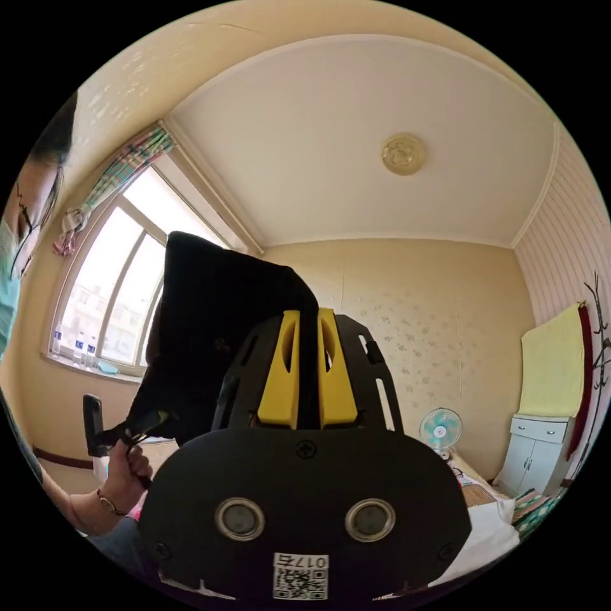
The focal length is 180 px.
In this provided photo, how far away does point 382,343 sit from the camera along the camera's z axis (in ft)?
6.249

